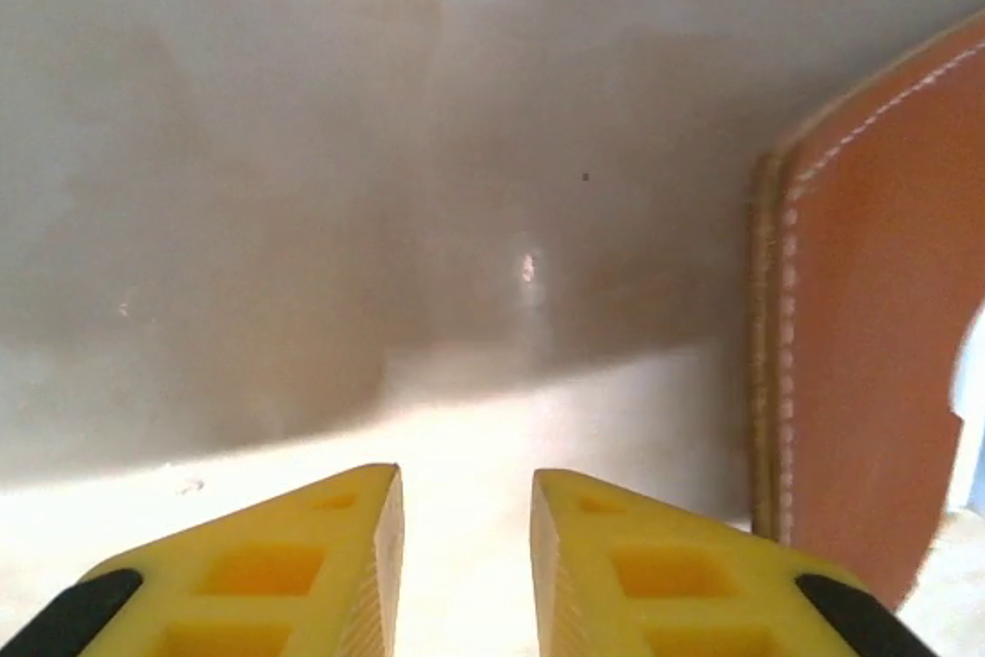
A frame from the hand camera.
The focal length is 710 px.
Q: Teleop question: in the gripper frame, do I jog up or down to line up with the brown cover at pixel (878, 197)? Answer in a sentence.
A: In the gripper frame, pointing straight at the brown cover at pixel (878, 197) requires the gripper to move up.
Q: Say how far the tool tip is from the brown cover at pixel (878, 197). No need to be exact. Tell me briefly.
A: About 68 millimetres from the brown cover at pixel (878, 197).
